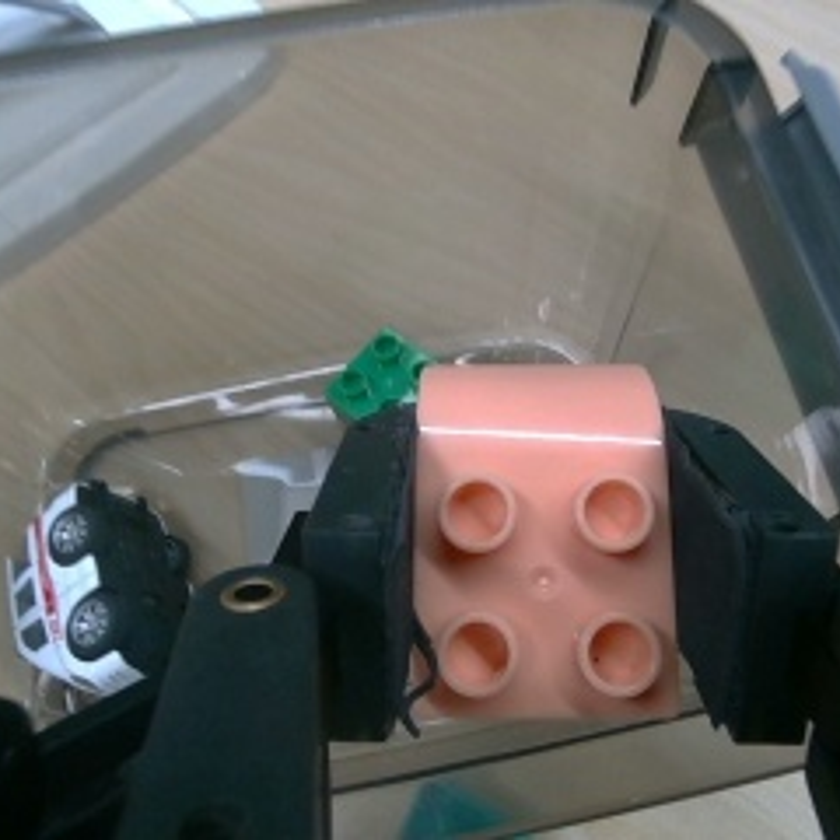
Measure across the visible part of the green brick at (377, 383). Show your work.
Real size ≈ 3.5 cm
Edges: (347, 418), (414, 343)
Apparent size = √((414 - 347)² + (418 - 343)²) = 101 px
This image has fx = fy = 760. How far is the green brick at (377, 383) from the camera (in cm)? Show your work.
Distance = focal length · real size / apparent size = 760 · 3.5 / 101 = 26.3 cm
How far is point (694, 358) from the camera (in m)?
0.19
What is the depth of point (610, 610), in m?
0.10
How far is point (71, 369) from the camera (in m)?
0.26
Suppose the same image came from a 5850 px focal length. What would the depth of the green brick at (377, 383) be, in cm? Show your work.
Distance = focal length · real size / apparent size = 5850 · 3.5 / 101 = 202.7 cm
